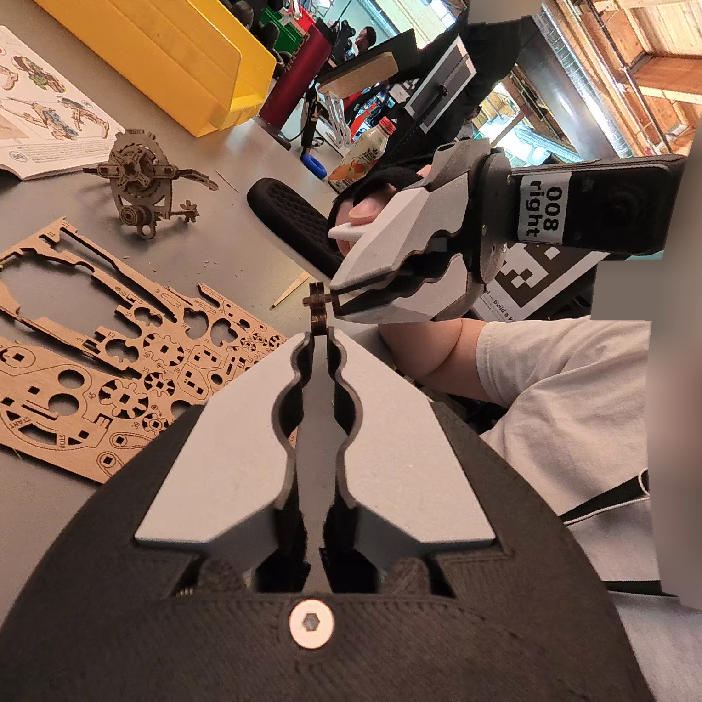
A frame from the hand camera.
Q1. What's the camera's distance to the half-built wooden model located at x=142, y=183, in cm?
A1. 23.7

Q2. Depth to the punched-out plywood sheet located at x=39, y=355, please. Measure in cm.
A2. 15.3

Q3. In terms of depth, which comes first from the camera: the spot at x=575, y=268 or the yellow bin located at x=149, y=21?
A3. yellow bin located at x=149, y=21

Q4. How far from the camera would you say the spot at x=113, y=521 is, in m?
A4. 0.063

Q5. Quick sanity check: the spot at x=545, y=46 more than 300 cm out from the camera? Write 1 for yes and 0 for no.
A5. 1

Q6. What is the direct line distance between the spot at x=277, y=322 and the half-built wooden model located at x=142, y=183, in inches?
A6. 5.3

